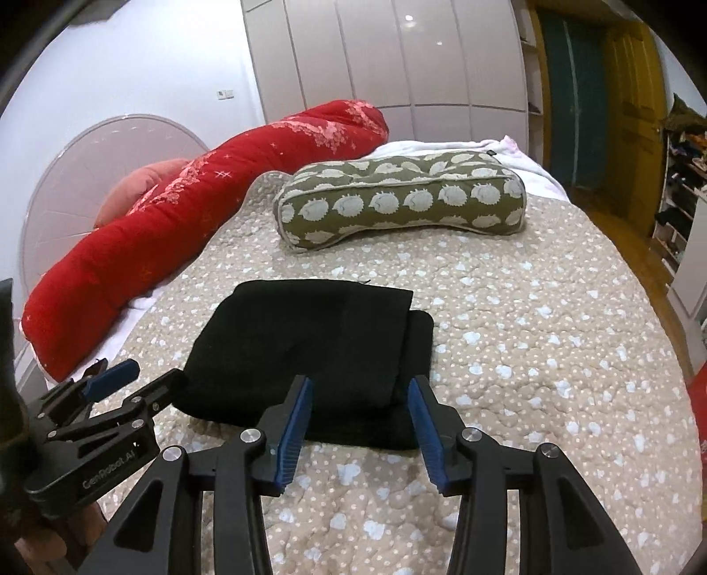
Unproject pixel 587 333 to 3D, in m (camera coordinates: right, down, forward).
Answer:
(0.240, 0.020, 0.206)

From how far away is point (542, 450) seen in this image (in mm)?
63

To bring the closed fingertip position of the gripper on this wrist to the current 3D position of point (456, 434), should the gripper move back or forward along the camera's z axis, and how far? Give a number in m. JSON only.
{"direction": "back", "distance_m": 0.051}

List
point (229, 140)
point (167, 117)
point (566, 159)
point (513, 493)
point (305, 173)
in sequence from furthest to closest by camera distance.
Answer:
point (566, 159)
point (167, 117)
point (229, 140)
point (305, 173)
point (513, 493)

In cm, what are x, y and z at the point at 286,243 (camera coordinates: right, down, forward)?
(-11.6, -11.9, 44.2)

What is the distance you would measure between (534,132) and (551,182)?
1.912 metres

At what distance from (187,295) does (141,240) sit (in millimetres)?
167

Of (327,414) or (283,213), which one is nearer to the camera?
(327,414)

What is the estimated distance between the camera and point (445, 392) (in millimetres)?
209

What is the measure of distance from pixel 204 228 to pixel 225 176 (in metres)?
0.132

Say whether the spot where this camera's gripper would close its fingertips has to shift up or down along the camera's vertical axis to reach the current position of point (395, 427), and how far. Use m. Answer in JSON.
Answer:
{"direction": "down", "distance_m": 0.040}

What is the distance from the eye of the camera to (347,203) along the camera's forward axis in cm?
37.1

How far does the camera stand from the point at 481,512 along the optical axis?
0.156ft

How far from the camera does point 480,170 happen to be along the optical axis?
0.341 metres

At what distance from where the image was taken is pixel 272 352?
8.53 inches

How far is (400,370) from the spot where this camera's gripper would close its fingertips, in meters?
0.069

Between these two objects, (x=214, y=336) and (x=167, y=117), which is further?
(x=167, y=117)

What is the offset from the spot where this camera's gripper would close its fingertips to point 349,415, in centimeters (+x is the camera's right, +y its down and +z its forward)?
(-0.5, 3.2, 4.6)

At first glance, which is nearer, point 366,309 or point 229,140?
point 366,309

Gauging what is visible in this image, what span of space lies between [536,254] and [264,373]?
0.382 m

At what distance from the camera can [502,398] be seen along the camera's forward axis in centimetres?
19.2

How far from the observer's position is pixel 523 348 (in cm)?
22.2

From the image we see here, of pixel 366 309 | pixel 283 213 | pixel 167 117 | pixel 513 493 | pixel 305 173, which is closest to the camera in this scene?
pixel 513 493

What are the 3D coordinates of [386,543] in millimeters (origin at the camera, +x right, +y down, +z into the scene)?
(21, 151, 131)

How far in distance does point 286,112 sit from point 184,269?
6.895 ft

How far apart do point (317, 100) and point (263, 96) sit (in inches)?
21.44

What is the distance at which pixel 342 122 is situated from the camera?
3.190ft
